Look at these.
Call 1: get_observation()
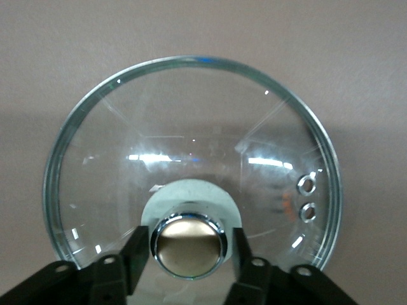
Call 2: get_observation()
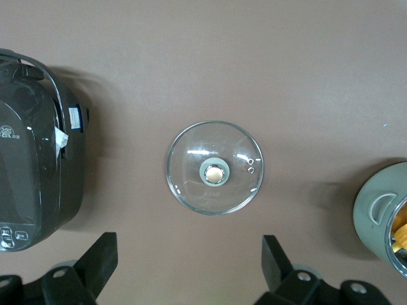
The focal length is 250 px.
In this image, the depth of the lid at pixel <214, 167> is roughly 56.3cm.
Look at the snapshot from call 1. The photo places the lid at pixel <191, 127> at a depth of 19.4cm.
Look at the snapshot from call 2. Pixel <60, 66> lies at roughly 58.7cm from the camera.
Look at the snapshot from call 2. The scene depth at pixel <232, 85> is 57.8cm.
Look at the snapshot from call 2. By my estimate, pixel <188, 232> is 64.8cm from the camera.
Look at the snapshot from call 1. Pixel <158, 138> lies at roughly 19.6cm from the camera.
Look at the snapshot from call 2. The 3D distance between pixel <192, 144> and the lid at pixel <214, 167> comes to 8.7cm.
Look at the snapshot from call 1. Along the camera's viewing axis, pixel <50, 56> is 18.6cm out.
